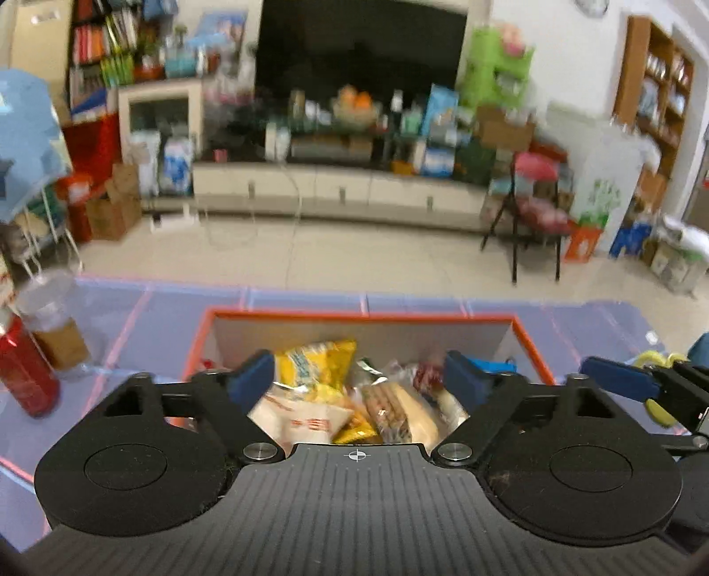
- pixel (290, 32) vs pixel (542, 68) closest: pixel (290, 32)
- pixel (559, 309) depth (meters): 0.51
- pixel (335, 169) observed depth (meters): 1.38
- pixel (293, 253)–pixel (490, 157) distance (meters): 0.96
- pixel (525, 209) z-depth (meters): 1.28
